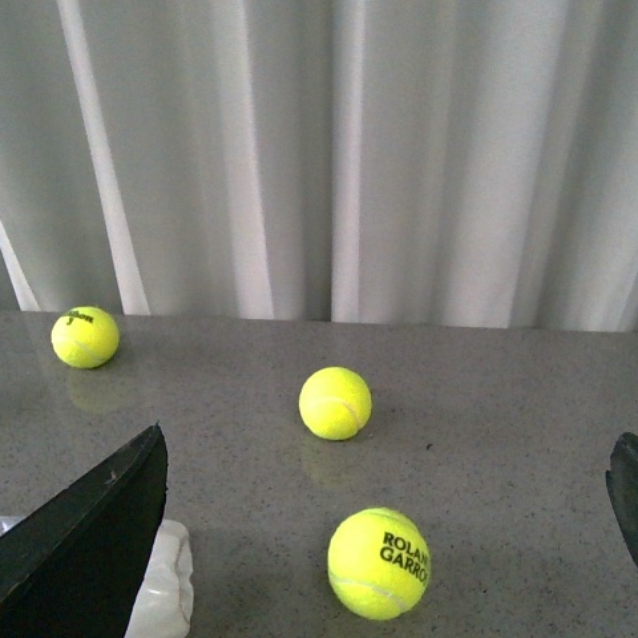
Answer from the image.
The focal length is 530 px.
(1) Tell me the width of the ball at (380, 568) in the real world.
A. 60cm B. 14cm C. 7cm D. 29cm
Solution: C
